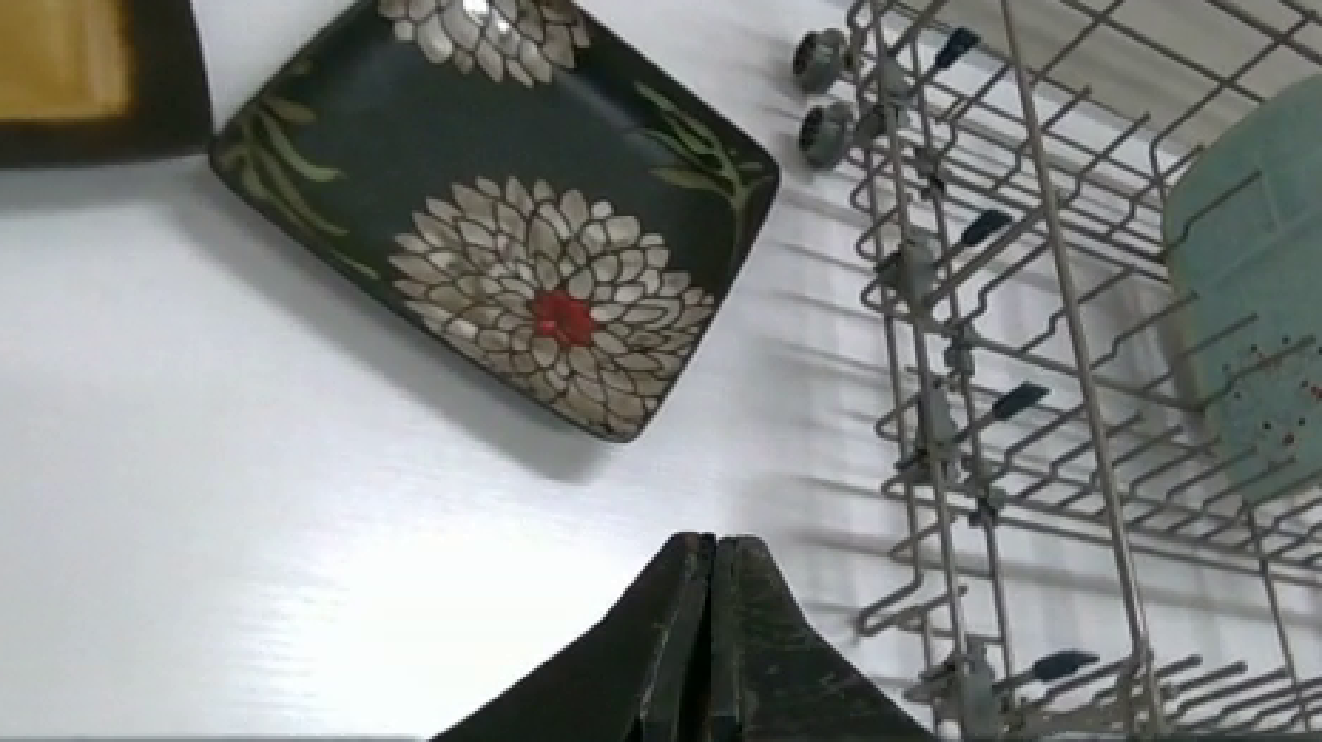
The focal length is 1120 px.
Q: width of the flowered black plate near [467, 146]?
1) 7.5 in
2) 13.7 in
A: 1)
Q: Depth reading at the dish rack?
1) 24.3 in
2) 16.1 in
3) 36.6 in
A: 1)
